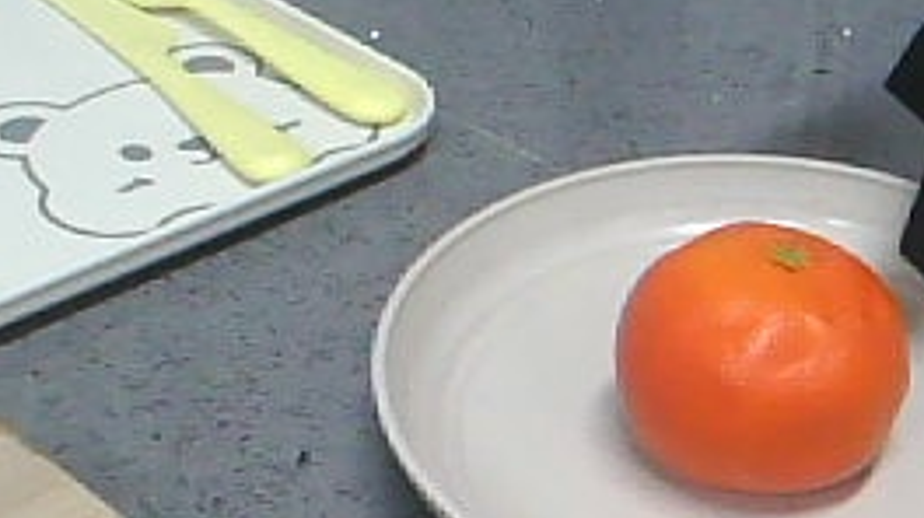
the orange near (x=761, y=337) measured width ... 72 mm
